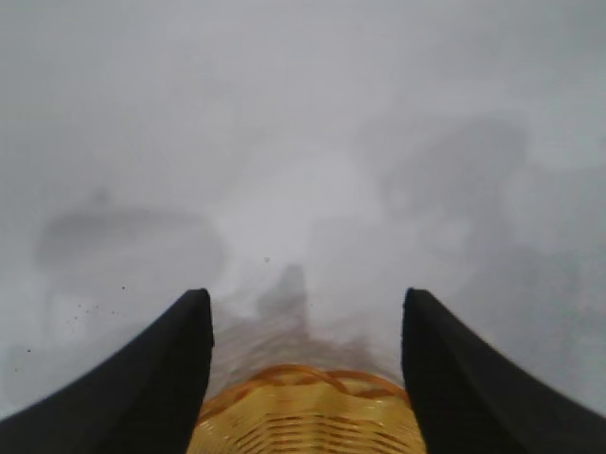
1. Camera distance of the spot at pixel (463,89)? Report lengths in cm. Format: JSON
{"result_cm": 28.8}
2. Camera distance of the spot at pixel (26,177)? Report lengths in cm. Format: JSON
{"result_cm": 23.5}
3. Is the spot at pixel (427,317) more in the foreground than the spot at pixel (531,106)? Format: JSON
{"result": true}
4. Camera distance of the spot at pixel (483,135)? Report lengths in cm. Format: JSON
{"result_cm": 28.5}
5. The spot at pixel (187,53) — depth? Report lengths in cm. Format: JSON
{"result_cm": 26.0}
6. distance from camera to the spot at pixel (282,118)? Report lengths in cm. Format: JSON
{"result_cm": 26.4}
